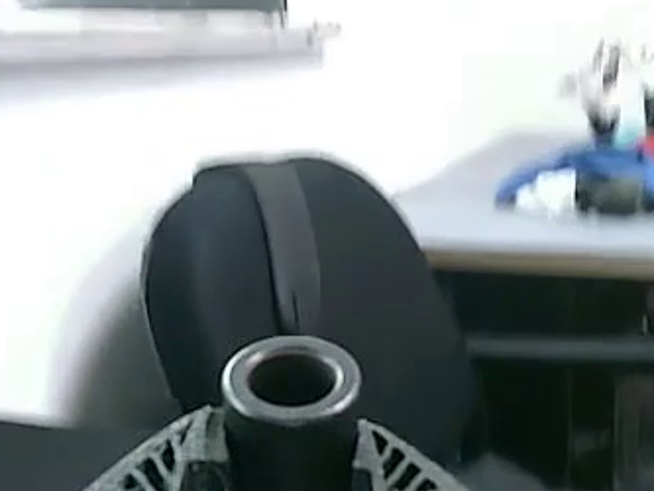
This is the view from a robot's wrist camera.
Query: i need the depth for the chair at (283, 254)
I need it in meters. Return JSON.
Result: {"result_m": 0.780}
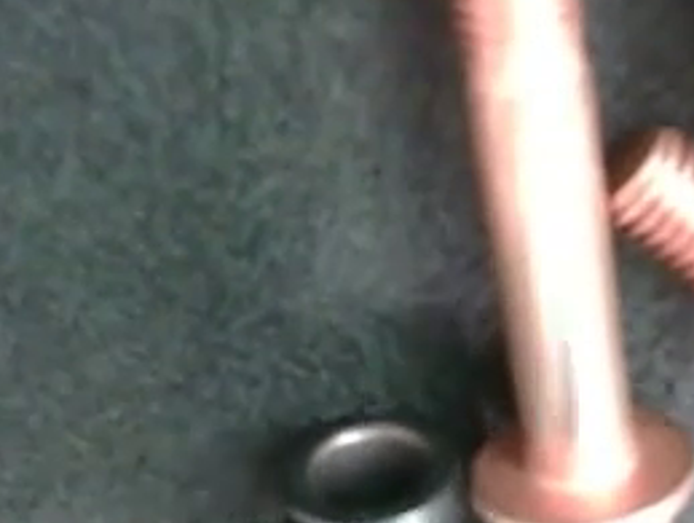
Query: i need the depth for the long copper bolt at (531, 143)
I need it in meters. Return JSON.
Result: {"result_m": 0.097}
